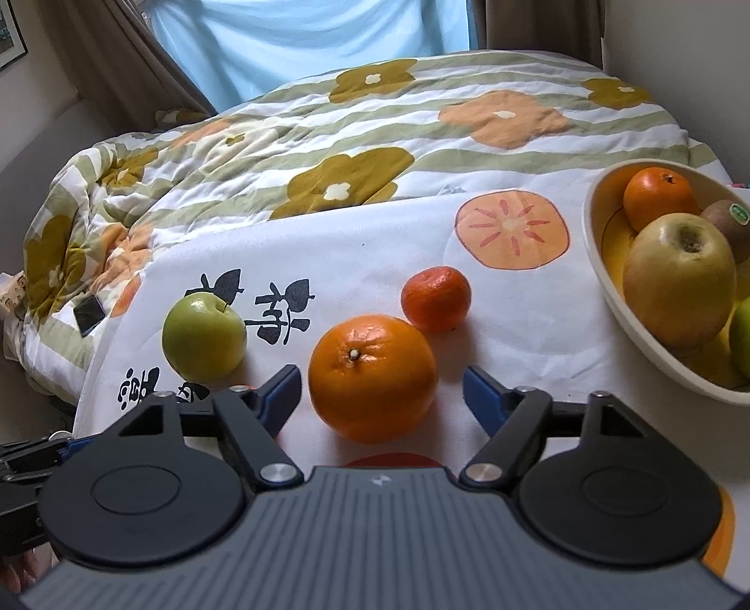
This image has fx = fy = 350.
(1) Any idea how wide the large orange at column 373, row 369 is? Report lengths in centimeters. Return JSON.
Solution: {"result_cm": 4.9}
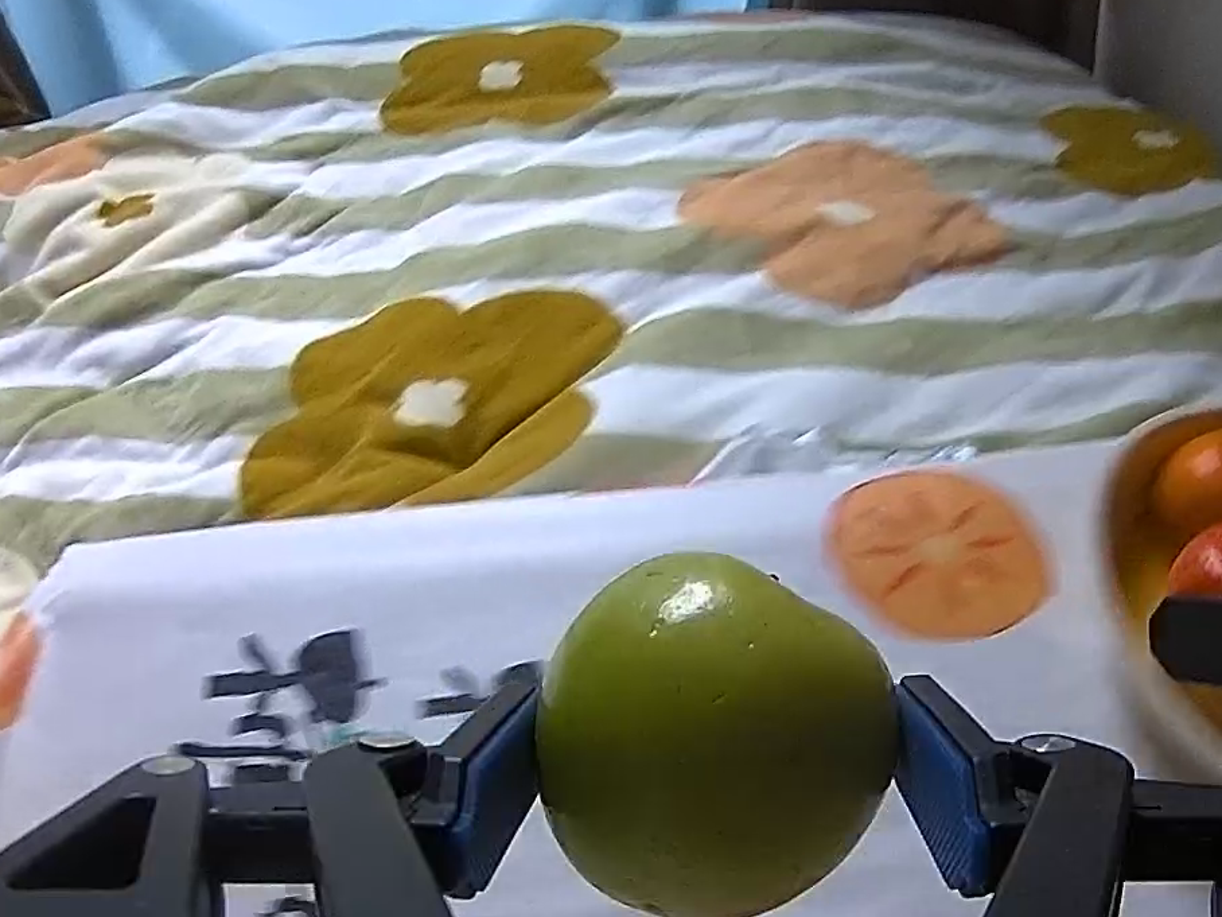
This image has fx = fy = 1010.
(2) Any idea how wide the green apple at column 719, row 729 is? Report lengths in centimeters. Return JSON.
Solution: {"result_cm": 4.8}
